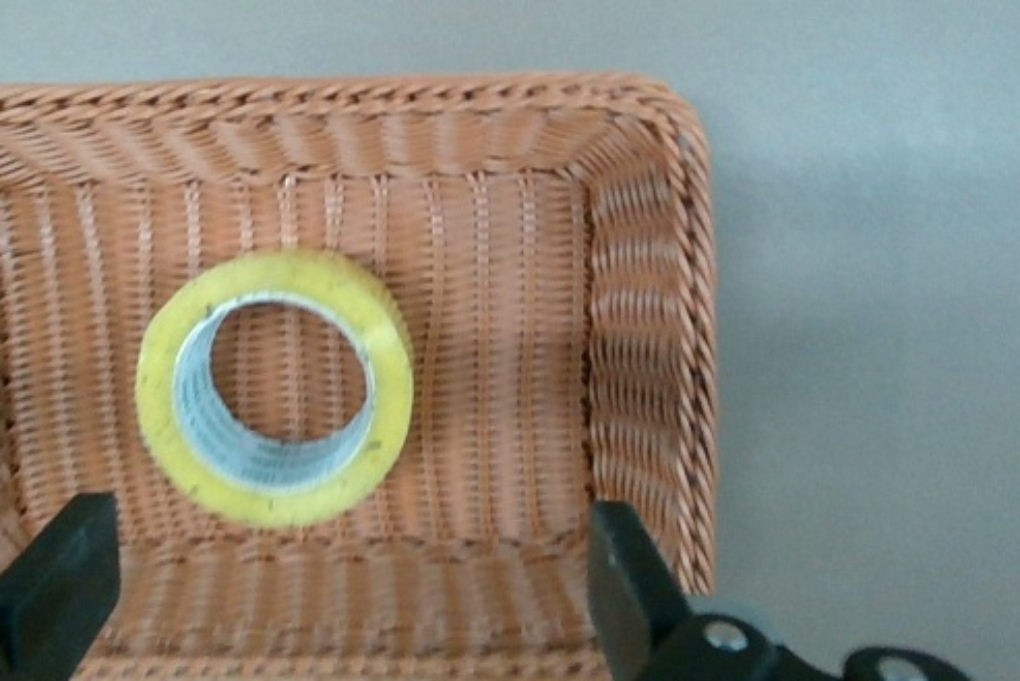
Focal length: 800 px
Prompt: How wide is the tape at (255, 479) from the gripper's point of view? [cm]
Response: 11.1 centimeters

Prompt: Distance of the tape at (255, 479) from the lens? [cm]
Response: 33.3 centimeters

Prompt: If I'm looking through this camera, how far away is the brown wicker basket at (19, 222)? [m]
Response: 0.368 meters

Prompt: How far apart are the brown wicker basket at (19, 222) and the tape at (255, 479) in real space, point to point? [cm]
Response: 16.1 centimeters

